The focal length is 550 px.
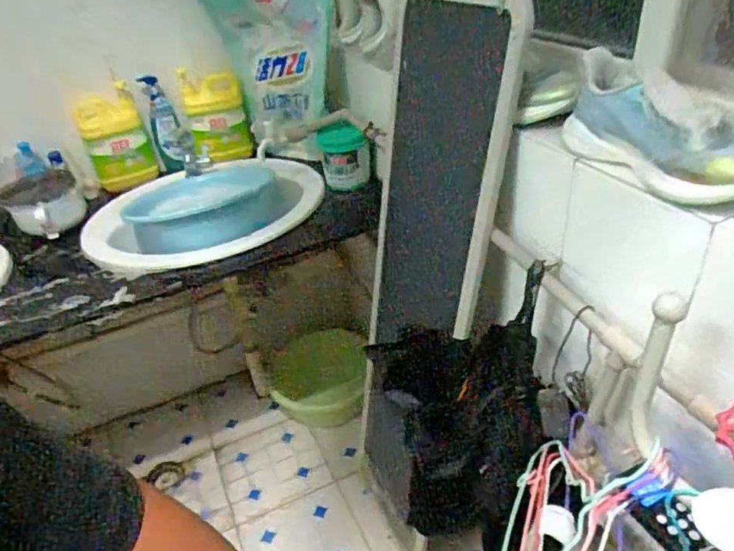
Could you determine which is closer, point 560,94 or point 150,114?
point 560,94

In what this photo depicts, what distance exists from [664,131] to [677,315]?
21.9cm

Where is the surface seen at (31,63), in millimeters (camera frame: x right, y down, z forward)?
(-788, -498, 1316)

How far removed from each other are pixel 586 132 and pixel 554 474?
46.7 cm

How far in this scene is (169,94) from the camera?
1.38m

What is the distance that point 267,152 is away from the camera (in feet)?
4.65

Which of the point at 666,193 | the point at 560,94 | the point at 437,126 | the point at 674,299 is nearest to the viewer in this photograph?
the point at 674,299

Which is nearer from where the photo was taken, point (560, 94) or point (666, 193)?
point (666, 193)

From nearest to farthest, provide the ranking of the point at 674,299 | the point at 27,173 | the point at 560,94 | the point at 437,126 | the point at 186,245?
the point at 674,299, the point at 560,94, the point at 437,126, the point at 186,245, the point at 27,173

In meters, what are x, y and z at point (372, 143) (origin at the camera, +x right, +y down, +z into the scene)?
(0.011, -0.279, 1.185)

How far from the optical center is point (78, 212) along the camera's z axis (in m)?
1.24

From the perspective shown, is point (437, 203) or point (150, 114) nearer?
point (437, 203)

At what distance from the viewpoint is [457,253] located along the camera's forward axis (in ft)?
3.79

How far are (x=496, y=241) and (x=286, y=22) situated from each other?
0.70 m

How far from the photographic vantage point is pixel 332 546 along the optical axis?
137.3 cm

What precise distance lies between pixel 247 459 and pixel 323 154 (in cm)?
92.0

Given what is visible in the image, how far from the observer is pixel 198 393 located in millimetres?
1785

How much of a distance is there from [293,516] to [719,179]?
130.1 centimetres

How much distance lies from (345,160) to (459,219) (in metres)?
0.30

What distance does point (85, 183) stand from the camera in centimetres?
138.4

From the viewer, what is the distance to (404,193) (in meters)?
1.15

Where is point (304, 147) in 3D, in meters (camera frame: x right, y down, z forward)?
(-0.141, -0.287, 1.258)

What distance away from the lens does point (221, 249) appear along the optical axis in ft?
3.61
